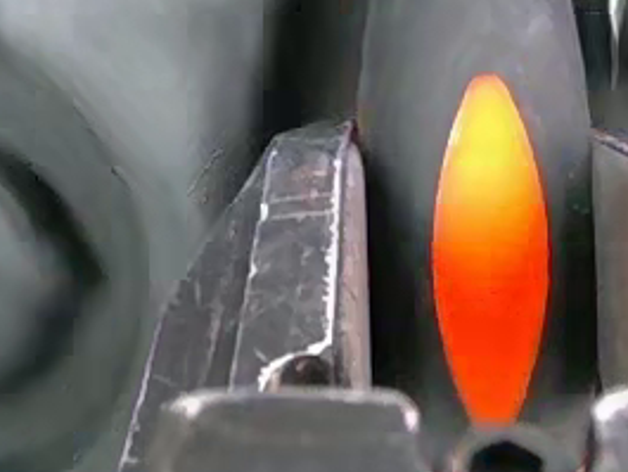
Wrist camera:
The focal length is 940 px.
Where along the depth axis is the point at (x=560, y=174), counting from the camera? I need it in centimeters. 8.6 centimeters
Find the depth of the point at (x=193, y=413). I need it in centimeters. 5.3 centimeters
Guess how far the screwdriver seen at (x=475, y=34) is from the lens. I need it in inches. 3.3 inches
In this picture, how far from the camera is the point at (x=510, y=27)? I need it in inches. 3.3 inches
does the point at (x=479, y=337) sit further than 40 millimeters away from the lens Yes
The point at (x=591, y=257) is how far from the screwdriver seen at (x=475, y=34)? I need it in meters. 0.024 meters
